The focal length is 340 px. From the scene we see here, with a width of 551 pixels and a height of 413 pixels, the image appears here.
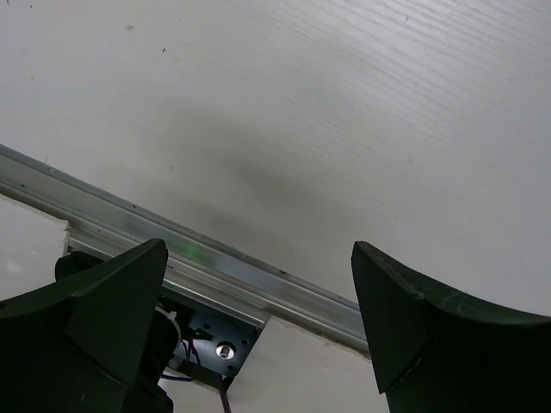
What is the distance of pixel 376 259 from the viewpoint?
0.118 metres

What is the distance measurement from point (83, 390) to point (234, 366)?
0.282m

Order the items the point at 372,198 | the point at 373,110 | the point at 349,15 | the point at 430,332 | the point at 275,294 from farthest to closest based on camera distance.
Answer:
the point at 275,294, the point at 372,198, the point at 373,110, the point at 349,15, the point at 430,332

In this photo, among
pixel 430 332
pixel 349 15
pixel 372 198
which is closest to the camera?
pixel 430 332

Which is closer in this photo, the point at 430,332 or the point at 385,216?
the point at 430,332

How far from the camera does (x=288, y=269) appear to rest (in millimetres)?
298

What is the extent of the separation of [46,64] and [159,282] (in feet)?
0.711

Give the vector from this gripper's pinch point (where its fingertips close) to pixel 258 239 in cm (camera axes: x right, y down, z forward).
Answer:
(-0.3, 0.9, 14.1)

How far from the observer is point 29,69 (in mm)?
258

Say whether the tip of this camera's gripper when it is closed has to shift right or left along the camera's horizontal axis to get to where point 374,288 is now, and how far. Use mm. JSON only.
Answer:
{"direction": "right", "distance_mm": 42}

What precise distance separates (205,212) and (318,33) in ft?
0.528

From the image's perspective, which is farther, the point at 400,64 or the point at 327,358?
the point at 327,358

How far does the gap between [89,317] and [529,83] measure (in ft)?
0.898

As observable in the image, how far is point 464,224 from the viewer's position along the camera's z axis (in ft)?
0.849

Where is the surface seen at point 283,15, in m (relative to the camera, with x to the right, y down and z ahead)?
(0.010, -0.128, 0.220)

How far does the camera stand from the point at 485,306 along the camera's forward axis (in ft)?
0.251

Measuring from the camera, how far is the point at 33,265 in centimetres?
32.6

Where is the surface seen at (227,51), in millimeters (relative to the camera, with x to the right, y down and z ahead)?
(-29, -110, 233)

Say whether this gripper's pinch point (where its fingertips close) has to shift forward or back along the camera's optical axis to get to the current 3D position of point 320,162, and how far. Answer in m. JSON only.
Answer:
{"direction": "forward", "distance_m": 0.106}

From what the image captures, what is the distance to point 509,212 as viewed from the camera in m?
0.251

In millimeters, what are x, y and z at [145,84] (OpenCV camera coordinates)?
(-92, -93, 251)

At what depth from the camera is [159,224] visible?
0.299 metres

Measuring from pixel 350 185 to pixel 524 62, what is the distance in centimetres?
13.3

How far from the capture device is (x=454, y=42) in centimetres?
21.3

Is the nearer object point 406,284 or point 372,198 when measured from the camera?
point 406,284

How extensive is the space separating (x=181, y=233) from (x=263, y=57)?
6.35 inches

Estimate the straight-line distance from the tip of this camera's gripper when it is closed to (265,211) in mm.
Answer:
130
